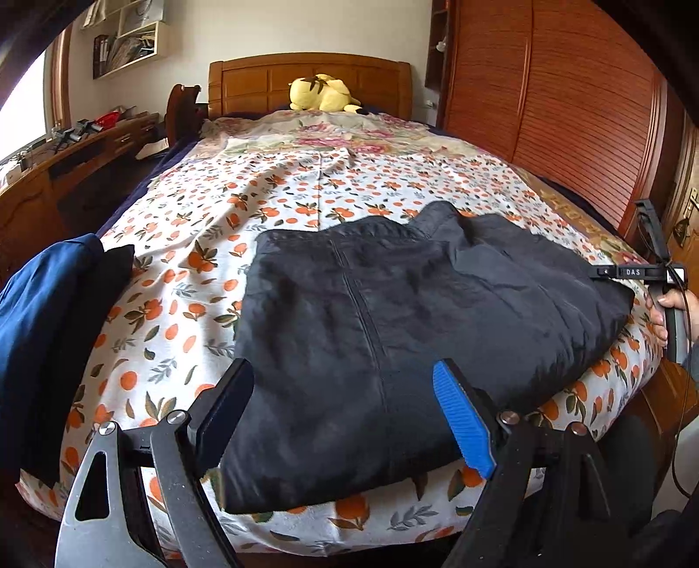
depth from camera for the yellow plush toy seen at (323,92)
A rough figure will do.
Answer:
1293 mm
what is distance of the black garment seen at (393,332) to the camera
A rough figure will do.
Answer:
195 mm
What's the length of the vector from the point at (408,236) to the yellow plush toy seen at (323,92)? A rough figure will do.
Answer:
1492 mm
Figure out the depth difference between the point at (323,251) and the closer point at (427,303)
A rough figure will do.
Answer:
61 mm
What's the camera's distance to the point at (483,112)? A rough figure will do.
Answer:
1071 mm
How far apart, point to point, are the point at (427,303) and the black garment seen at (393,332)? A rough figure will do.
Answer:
54 mm
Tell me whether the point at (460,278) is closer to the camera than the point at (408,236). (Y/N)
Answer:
Y
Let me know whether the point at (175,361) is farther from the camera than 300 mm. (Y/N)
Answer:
N
